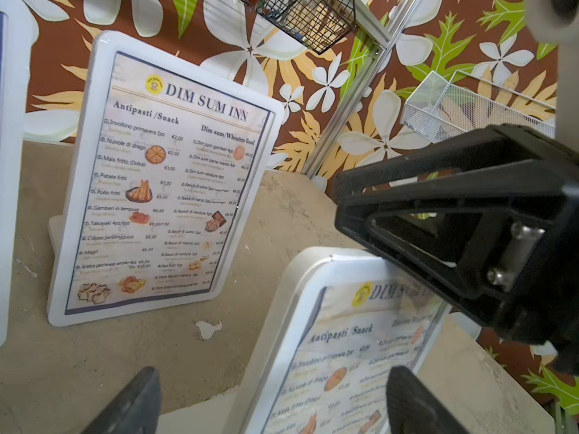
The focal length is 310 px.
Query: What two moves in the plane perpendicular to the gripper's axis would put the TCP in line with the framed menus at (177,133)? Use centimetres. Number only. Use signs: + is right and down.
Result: -8.2, -2.4
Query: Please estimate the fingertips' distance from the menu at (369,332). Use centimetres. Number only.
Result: 7.8
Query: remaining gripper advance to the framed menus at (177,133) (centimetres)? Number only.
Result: 18.6
